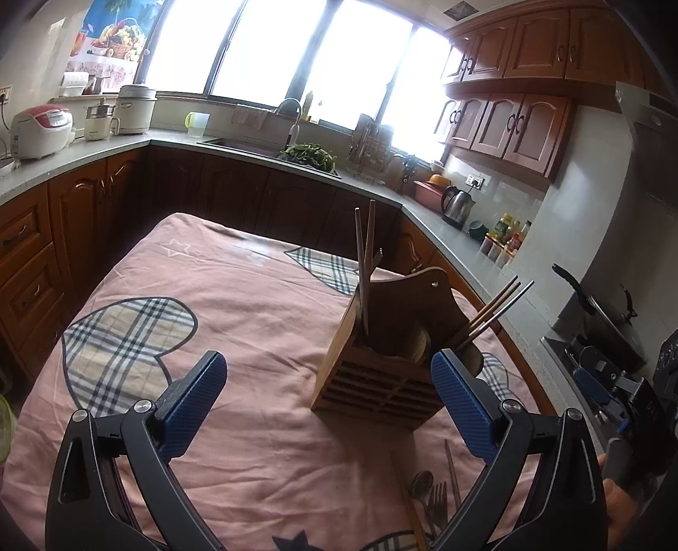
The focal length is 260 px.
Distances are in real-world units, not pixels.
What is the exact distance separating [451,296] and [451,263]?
2.220 ft

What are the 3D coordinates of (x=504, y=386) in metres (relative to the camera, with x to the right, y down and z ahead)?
(0.345, 0.211, 0.390)

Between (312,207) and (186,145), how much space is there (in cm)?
75.4

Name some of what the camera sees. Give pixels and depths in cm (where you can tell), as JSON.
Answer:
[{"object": "rice cooker", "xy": [40, 132]}, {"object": "kettle", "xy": [458, 208], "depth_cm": 138.6}, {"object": "wooden utensil holder", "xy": [377, 373], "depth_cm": 23.4}, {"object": "loose spoon", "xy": [422, 483], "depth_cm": 20.7}, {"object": "pink tablecloth", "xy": [237, 322], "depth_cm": 34.5}]

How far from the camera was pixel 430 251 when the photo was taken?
1008 mm

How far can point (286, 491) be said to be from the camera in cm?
18.0

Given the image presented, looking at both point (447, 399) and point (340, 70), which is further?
point (340, 70)

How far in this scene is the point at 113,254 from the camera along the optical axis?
1025 mm

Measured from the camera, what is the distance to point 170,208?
124.2cm

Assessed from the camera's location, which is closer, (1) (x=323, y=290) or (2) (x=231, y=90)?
(1) (x=323, y=290)

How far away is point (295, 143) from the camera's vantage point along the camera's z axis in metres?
1.597

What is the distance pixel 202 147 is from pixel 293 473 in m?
1.362

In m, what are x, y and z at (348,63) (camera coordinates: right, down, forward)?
(0.165, -1.626, 1.490)

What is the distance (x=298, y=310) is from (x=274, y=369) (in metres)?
0.124

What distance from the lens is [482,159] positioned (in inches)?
51.51

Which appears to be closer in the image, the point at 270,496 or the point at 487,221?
the point at 270,496

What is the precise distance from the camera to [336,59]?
1470 millimetres

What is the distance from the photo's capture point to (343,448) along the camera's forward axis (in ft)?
0.789
